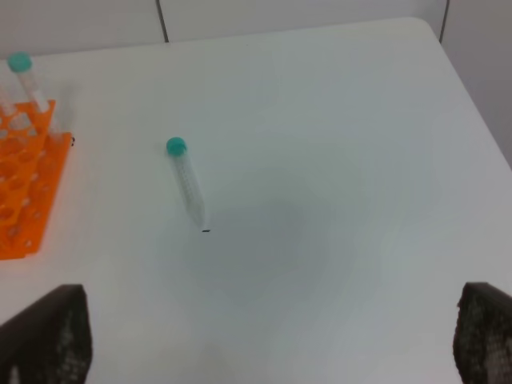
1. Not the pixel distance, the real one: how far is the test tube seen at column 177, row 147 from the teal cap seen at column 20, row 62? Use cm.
16.9
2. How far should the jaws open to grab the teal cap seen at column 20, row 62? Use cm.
2.0
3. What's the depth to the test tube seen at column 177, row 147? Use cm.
53.2
